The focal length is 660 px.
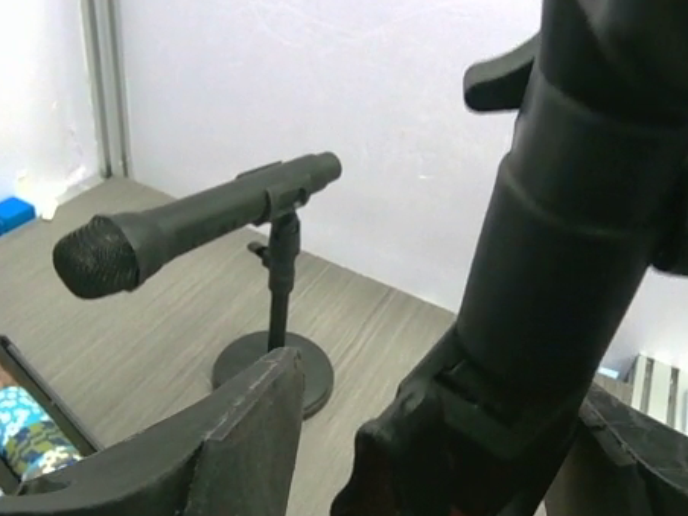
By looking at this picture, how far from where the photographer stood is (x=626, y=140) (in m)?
0.061

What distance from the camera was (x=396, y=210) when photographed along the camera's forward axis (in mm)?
774

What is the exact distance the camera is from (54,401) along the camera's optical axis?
53.9 centimetres

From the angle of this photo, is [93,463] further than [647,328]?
No

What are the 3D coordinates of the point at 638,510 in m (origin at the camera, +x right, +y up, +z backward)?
(0.034, -0.029, -0.070)

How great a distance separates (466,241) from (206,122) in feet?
1.162

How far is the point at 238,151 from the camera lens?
2.756ft

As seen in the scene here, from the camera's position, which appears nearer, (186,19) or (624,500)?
(624,500)

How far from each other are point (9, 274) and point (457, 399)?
0.740 meters

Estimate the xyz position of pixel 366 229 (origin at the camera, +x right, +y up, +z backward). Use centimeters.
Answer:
(2.9, 3.4, -80.5)

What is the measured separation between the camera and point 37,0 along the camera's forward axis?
0.762 m

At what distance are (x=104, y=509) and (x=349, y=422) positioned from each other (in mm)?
572

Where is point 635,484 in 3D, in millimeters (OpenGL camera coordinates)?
(34, -26, -72)

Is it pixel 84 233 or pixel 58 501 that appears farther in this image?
pixel 84 233

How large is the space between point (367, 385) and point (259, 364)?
0.535 m

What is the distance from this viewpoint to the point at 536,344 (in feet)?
0.257

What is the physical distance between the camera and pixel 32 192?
84.0 centimetres

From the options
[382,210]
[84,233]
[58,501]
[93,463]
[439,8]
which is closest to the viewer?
[58,501]

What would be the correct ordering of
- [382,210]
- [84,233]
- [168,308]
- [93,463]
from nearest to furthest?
[93,463] < [84,233] < [168,308] < [382,210]

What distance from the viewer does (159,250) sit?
41.7 cm

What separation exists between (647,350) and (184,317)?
20.54 inches

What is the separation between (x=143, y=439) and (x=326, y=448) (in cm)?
51.6

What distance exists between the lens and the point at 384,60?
2.284 ft
